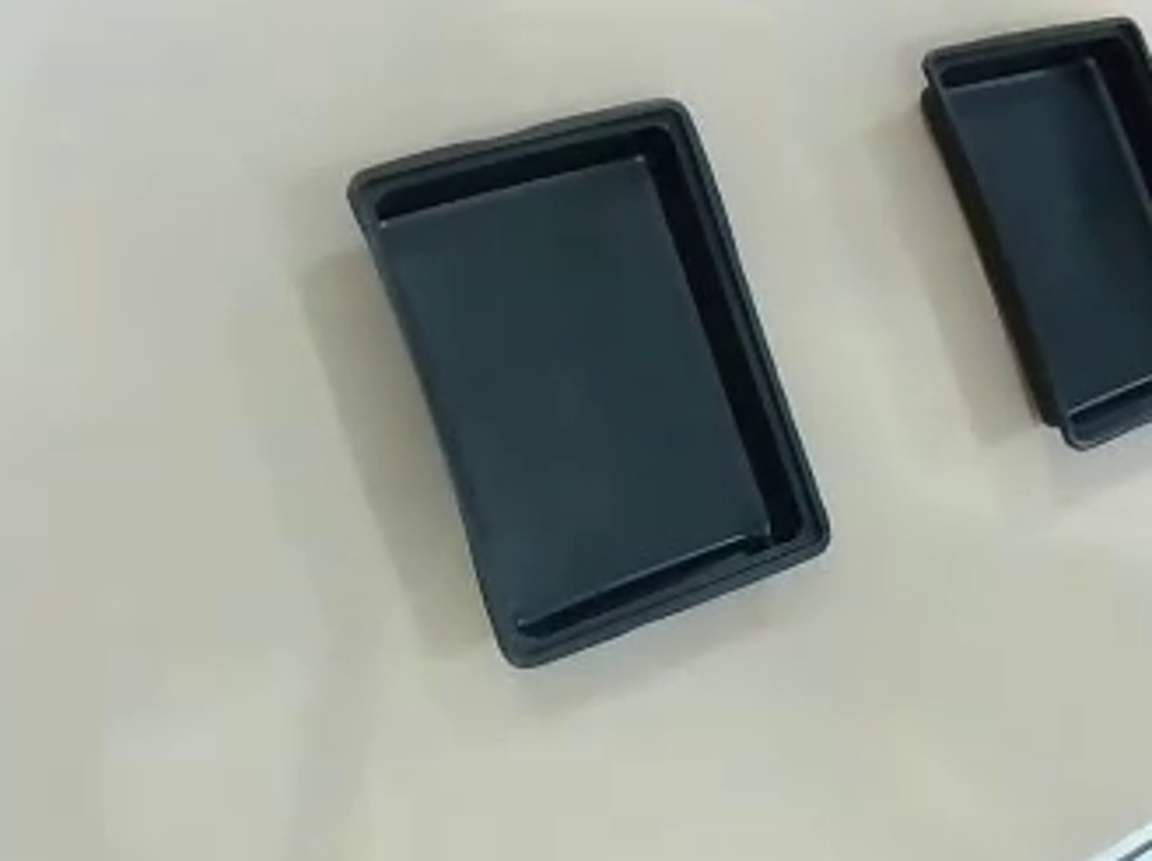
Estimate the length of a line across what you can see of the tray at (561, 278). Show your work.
Real size ≈ 18.9 cm
Edge pixels: (514, 139), (672, 610)
Size in pixels = sqrt((672 - 514)^2 + (610 - 139)^2) = 497 px
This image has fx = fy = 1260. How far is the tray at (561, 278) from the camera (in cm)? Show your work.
Depth = focal length * real size / size in pixels = 1260 * 18.9 / 497 = 47.9 cm
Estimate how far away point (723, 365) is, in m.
0.500
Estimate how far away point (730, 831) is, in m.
0.514
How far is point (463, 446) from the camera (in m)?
0.466
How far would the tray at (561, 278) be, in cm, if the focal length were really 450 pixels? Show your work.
Depth = focal length * real size / size in pixels = 450 * 18.9 / 497 = 17.1 cm
